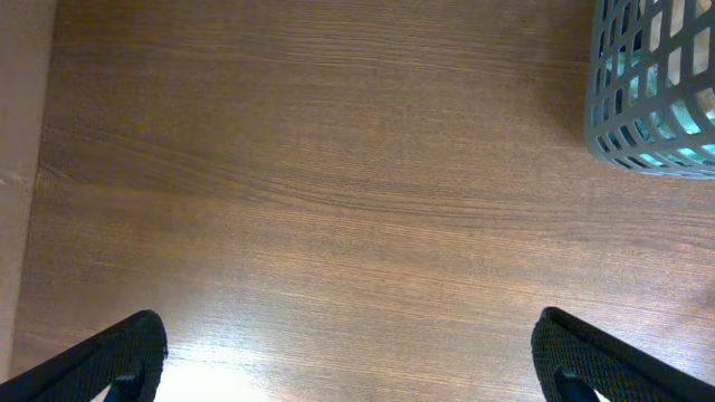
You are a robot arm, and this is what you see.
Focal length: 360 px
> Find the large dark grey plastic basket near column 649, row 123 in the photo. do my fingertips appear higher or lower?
lower
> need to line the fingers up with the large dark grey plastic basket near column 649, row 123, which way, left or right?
right
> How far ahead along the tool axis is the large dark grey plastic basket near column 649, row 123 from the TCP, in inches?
7.1
